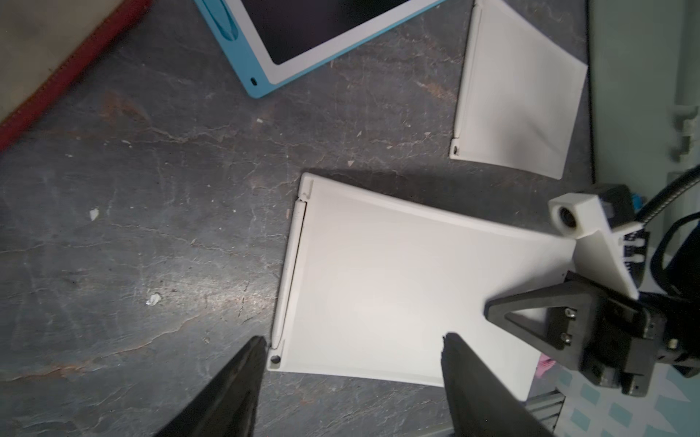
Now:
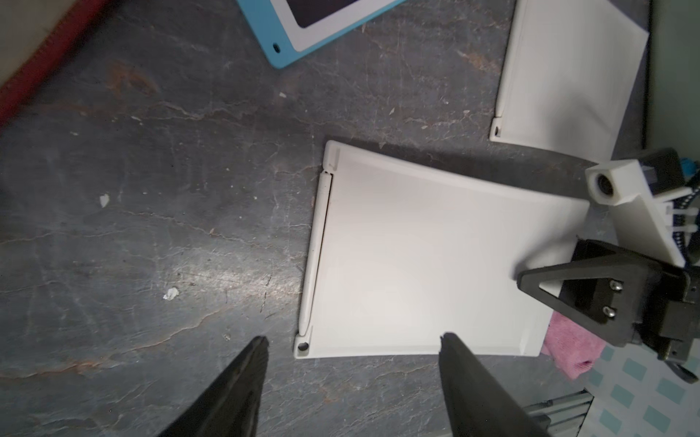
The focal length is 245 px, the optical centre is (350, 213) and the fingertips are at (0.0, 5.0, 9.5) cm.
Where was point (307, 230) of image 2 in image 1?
[283, 240]
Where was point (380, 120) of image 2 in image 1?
[349, 141]
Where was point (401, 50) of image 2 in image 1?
[366, 81]
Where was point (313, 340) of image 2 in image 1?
[285, 353]
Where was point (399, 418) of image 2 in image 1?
[374, 419]
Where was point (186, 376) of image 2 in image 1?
[166, 379]
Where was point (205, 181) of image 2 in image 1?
[188, 196]
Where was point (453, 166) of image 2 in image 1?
[417, 182]
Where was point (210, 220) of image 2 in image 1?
[191, 231]
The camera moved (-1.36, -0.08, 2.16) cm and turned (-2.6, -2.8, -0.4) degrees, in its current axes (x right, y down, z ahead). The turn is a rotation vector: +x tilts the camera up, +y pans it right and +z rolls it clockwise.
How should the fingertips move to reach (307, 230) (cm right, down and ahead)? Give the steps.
Same point in image 1: (283, 240)
Lens distortion: small, but non-square pixels can throw off triangulation
Depth by eye ≈ 17.9 cm
Right of the camera ≈ -3.2 cm
Down from the camera ≈ 1.1 cm
Offset = (right, down, depth) - fingertips = (-3.2, 1.1, 17.9) - (0.0, 5.0, 9.5) = (-3.2, -3.9, 8.4) cm
Between the fingers? no
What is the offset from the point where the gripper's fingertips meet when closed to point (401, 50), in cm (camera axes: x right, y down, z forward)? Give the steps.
Same point in image 1: (366, 81)
Lens distortion: small
With the camera's turn undone = (366, 81) rotated by (2.6, 2.8, 0.4) degrees = (380, 66)
Parallax in x = 380 - 401 = -21 px
Pixels from centre = 380 - 350 = 30 px
Depth = (focal length · move right - pixels from centre · move ahead) / parallax = (245 · (-1.36) - 30 · 2.16) / (-21) = (-333.2 - 64.8) / (-21) = -398 / (-21) = 19.0 cm
Right of the camera ≈ 3.9 cm
Down from the camera ≈ -11.9 cm
Offset = (right, down, depth) - fingertips = (3.9, -11.9, 19.0) - (0.0, 5.0, 9.5) = (3.9, -16.9, 9.5) cm
Between the fingers? no
